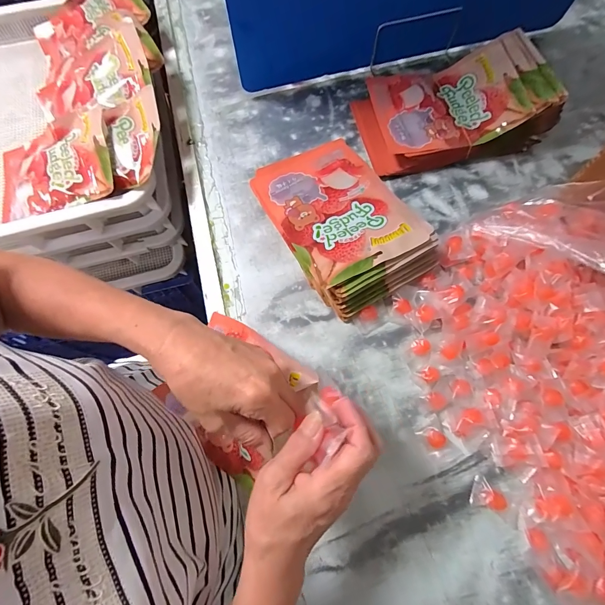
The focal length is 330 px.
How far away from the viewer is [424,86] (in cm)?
53.2

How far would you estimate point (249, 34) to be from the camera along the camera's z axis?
465mm

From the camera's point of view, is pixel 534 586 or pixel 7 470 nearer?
pixel 7 470

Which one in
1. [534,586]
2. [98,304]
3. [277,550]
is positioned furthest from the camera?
[534,586]

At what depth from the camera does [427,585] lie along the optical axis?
0.358 meters

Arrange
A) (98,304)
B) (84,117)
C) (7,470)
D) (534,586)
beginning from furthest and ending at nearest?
(84,117) > (534,586) > (98,304) > (7,470)

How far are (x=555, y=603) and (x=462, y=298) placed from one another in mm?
335

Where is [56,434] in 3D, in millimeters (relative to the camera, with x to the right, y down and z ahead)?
(-148, 79, 201)

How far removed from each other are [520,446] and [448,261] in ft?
0.772

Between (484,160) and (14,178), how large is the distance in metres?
0.755

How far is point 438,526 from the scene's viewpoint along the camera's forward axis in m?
0.372

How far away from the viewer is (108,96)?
20.57 inches

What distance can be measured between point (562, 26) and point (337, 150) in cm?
53.2

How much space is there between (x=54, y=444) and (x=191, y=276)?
1.784 feet

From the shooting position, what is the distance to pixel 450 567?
1.186 feet

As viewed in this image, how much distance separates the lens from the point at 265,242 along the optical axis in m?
0.494

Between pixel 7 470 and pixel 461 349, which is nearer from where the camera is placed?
pixel 7 470

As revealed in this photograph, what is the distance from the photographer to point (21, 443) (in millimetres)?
186

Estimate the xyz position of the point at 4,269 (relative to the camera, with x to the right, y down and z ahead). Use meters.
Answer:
(-0.247, -0.028, 0.276)

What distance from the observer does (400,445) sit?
0.399 meters

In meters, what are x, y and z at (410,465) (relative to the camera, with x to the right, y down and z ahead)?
(0.127, 0.192, 0.392)

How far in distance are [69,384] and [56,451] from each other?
1.73 inches

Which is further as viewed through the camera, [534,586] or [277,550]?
[534,586]
